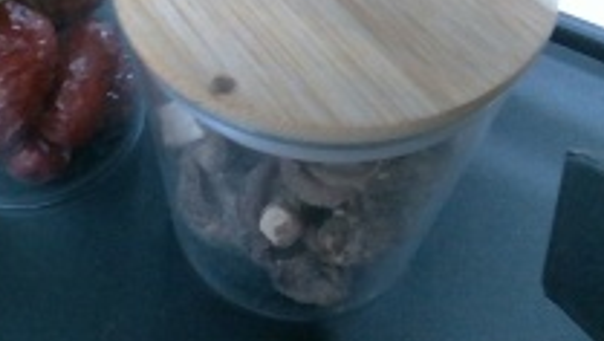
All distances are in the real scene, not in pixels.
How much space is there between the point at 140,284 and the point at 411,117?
9.9 centimetres

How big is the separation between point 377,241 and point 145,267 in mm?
65

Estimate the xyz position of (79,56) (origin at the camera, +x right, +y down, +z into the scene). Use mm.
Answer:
(-51, -26, 137)

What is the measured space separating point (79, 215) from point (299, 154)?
0.323ft

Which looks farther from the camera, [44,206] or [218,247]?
[44,206]

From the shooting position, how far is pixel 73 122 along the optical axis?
0.15 metres

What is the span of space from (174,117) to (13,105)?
0.188 ft

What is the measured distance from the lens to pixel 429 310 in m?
0.16

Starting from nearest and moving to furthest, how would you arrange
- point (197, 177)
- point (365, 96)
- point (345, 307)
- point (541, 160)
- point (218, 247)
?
point (365, 96) → point (197, 177) → point (218, 247) → point (345, 307) → point (541, 160)

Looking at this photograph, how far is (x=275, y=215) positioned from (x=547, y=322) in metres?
0.09

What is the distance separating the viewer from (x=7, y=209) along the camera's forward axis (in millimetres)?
163

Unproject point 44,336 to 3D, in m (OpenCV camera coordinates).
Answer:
(-0.063, 0.041, 0.148)

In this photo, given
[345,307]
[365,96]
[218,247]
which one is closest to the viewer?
[365,96]

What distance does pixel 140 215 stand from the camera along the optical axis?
6.54 inches

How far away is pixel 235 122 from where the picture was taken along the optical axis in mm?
83

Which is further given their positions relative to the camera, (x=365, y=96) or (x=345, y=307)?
(x=345, y=307)

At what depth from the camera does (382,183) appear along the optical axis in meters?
0.10

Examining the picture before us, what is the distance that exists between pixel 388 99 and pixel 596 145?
0.419ft

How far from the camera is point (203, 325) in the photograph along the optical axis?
0.15 meters

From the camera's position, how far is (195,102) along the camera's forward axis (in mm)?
83

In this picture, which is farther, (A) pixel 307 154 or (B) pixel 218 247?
(B) pixel 218 247

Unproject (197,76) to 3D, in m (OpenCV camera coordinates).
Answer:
(-0.014, -0.013, 0.084)

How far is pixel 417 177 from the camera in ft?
0.34
